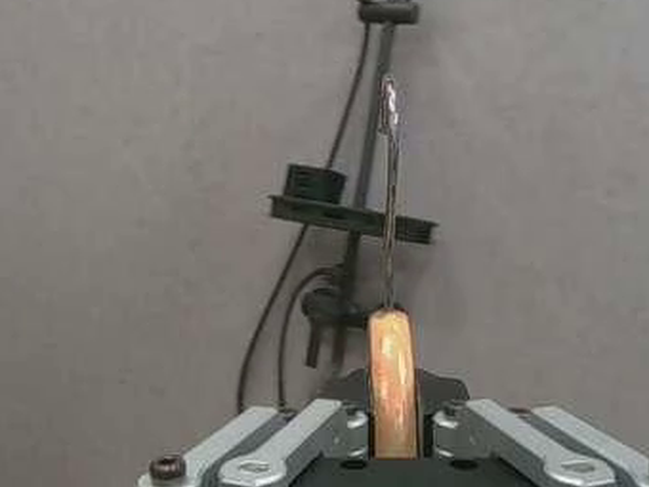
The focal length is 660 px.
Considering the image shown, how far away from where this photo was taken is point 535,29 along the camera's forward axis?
3.575 ft

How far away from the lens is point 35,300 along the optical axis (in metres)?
1.642

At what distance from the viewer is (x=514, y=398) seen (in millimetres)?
1106

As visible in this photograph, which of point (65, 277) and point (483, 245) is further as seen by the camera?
point (65, 277)

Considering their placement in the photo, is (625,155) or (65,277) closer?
(625,155)

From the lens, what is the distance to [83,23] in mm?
1587

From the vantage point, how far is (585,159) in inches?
41.41

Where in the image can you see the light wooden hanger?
[394,384]

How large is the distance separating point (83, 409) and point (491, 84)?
113.9 centimetres

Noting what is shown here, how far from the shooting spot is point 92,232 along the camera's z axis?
61.36 inches

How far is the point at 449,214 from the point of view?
3.803ft

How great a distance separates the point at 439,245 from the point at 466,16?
1.347ft

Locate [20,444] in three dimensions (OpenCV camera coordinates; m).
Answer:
(-0.716, 0.471, 1.658)

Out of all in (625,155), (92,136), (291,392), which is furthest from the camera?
(92,136)

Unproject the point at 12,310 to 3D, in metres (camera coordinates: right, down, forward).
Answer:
(-0.753, 0.158, 1.679)

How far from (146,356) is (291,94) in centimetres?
64.2

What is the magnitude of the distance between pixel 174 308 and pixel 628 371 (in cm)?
89.1

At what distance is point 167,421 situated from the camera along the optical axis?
1445 millimetres
